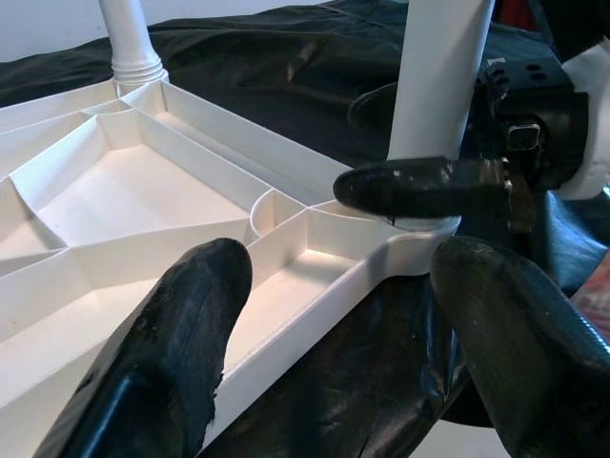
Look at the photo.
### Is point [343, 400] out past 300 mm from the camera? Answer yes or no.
no

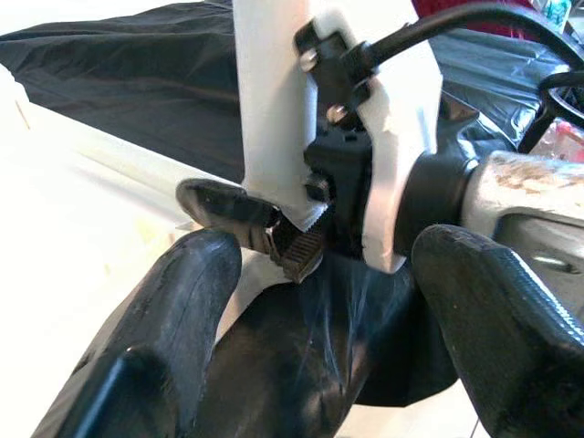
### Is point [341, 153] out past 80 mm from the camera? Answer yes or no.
yes

